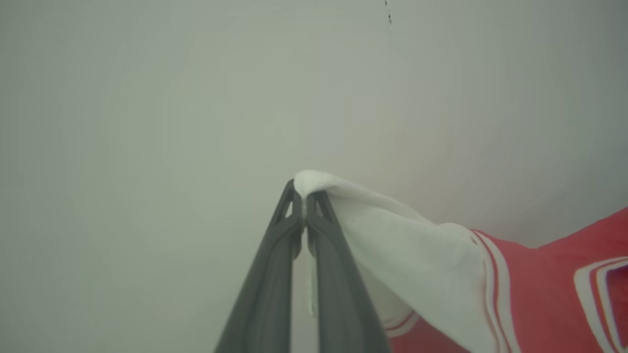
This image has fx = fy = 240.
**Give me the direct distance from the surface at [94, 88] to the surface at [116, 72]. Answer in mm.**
34

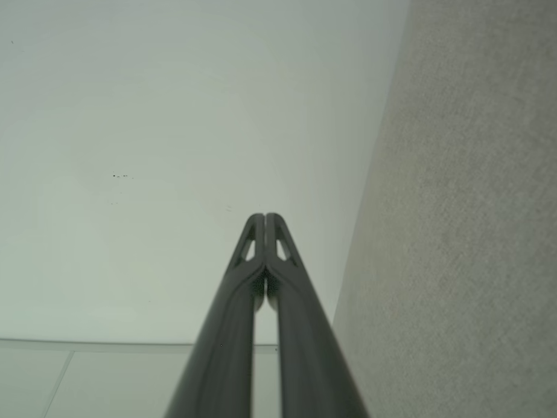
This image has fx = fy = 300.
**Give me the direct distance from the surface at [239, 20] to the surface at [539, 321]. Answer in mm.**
543

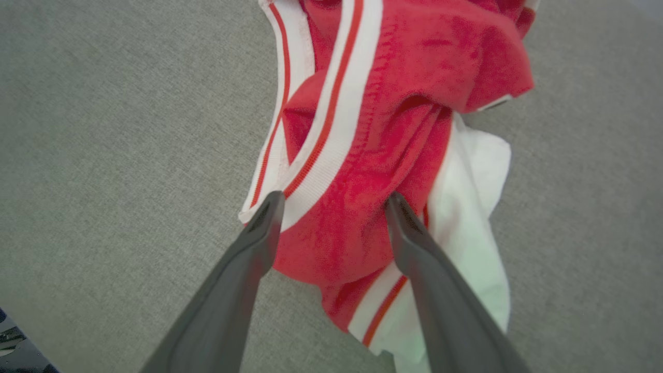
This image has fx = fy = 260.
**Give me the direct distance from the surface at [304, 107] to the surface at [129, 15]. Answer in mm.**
152

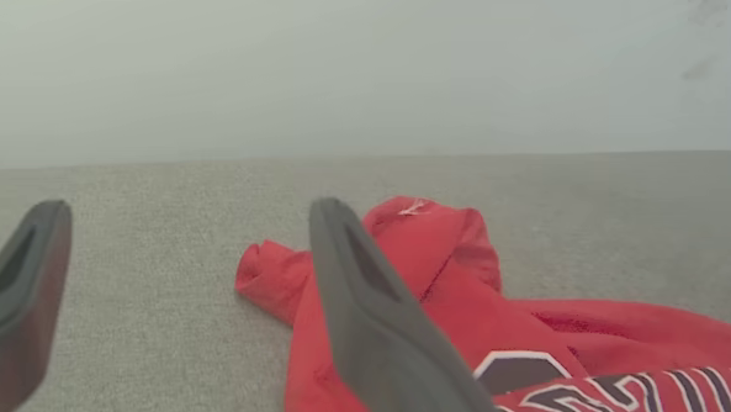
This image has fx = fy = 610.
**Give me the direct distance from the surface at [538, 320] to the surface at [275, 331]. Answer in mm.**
121

